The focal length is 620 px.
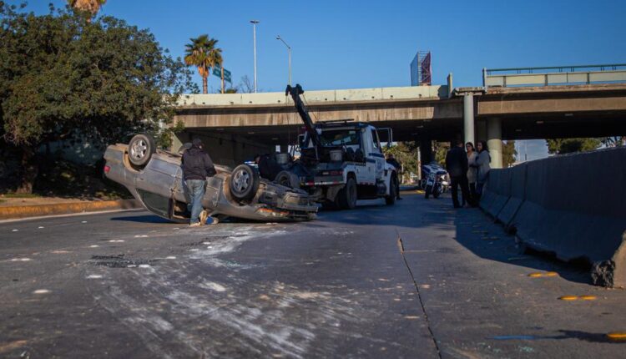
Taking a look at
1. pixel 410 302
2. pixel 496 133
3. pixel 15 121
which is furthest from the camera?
pixel 496 133

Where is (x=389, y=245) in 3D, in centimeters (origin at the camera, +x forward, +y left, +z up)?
(923, -113, -98)

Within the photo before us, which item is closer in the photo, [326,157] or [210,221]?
[210,221]

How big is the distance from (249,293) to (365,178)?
14.0 meters

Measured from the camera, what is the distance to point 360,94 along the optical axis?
39.5 m

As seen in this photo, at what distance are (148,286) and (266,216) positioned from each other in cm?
650

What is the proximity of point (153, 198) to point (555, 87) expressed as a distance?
29574mm

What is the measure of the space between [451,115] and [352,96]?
6.42 metres

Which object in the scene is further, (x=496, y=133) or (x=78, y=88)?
(x=496, y=133)

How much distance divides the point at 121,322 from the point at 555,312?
3.27 meters

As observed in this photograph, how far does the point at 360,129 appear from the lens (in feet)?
63.6

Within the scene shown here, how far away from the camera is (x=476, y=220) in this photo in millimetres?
13461

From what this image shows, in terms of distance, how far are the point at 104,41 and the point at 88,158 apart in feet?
35.6

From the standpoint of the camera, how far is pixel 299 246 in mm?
9047

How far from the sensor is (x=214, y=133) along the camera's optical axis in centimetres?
4638

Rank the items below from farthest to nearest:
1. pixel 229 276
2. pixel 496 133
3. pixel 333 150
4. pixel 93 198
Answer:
pixel 496 133 → pixel 93 198 → pixel 333 150 → pixel 229 276

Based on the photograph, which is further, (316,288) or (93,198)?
(93,198)

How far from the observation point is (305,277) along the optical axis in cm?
648

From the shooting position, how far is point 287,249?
28.7 feet

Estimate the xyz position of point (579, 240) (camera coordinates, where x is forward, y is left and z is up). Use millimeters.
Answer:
(6367, -2718, -617)

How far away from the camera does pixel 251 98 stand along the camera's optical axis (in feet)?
133

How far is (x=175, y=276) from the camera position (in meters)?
6.40

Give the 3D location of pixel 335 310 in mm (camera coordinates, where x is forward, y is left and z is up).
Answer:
(5000, -184, -1045)
